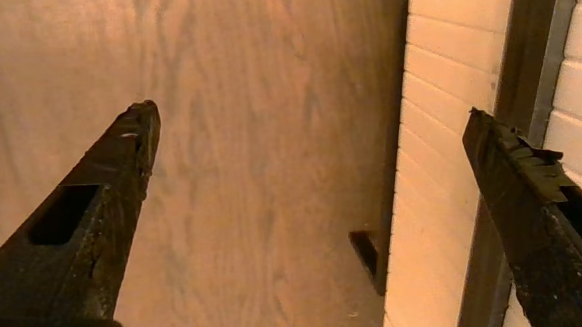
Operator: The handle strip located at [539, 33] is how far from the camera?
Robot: It's roughly 17.9 cm from the lens.
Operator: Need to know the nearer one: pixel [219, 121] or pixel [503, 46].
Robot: The closer one is pixel [503, 46].
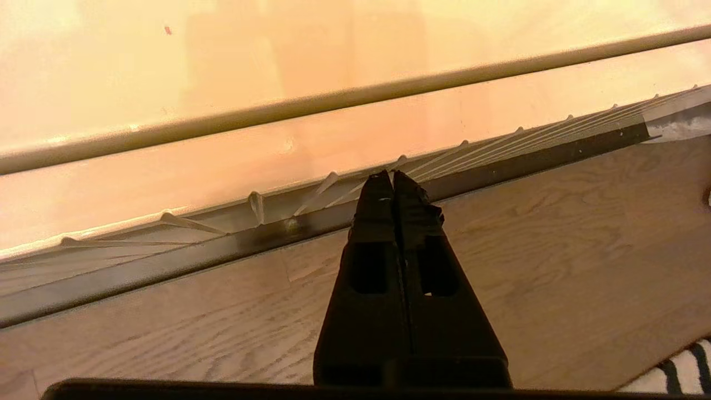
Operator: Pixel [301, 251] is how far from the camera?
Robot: It's roughly 52.3 cm from the lens.
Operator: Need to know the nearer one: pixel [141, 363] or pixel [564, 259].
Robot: The closer one is pixel [141, 363].
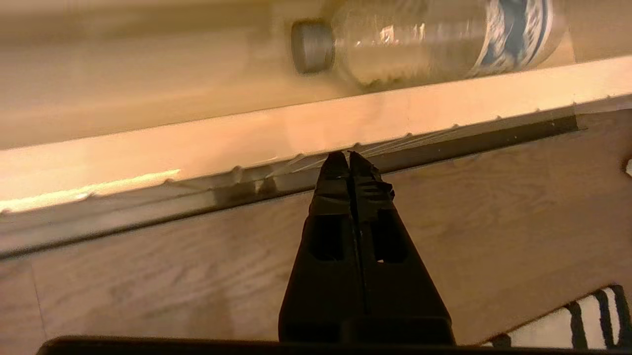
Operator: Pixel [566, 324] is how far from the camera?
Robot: It's roughly 65.3 cm from the lens.
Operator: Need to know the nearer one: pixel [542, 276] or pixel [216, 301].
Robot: The closer one is pixel [216, 301].
